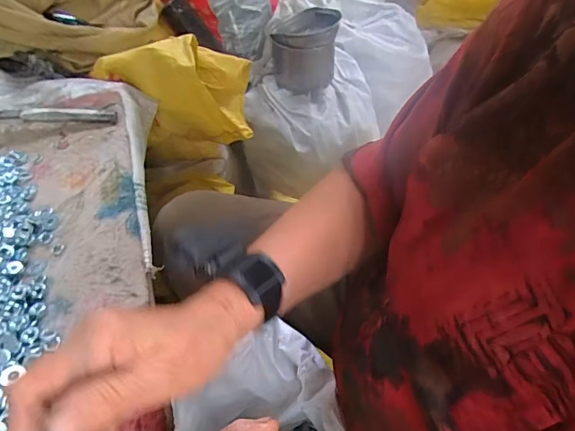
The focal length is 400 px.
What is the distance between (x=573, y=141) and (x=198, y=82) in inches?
21.09

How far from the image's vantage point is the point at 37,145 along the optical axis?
21.27 inches

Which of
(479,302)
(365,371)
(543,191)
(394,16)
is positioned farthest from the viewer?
(394,16)

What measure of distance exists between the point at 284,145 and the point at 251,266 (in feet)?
1.927

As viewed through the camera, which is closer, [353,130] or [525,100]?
[525,100]

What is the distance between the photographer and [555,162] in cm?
18.2

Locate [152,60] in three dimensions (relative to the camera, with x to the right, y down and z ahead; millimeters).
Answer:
(-198, -226, 619)

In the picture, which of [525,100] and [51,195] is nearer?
[525,100]

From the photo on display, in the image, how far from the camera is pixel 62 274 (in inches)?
15.58

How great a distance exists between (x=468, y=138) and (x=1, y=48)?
2.393 ft

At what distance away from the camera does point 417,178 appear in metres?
0.250

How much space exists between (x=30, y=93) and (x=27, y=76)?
6.0 cm

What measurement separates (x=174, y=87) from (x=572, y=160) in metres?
0.567

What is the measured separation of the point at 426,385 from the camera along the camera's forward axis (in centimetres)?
24.0

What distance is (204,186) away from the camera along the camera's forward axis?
807 mm

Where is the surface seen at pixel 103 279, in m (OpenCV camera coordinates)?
(-0.176, 0.063, 0.387)

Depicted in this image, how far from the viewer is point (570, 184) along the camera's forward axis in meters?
0.178

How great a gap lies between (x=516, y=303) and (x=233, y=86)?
675 mm

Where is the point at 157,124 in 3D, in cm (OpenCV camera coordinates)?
(-22.2, -15.4, 71.1)

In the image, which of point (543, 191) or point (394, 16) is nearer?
point (543, 191)

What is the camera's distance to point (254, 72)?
38.36 inches

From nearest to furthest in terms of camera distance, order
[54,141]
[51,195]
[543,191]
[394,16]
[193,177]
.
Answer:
[543,191] < [51,195] < [54,141] < [193,177] < [394,16]

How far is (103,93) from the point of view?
59.2cm
